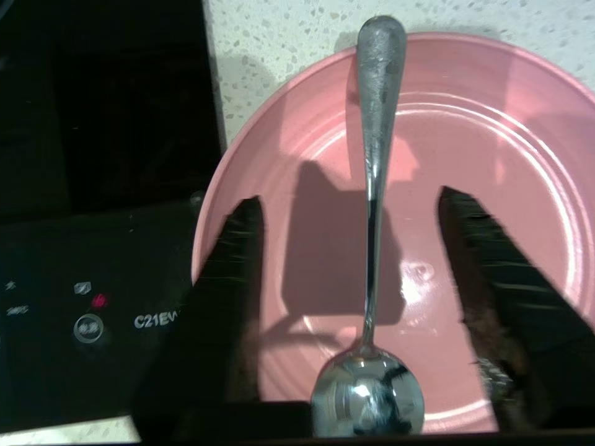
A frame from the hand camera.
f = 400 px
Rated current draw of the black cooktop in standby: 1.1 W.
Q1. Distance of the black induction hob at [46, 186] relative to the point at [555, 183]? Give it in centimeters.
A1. ~23.1 centimetres

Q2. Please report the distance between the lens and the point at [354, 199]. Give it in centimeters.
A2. ~18.6 centimetres

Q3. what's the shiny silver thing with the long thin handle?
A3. a metal spoon

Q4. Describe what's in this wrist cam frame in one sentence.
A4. A metal spoon lies across a pink plate between the dark gripper fingers, with a black induction cooker to the left on a speckled white counter.

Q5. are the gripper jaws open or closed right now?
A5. open

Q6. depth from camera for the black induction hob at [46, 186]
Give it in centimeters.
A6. ~18.6 centimetres

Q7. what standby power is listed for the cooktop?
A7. 1.1 W

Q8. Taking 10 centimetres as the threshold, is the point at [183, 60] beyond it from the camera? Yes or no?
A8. yes

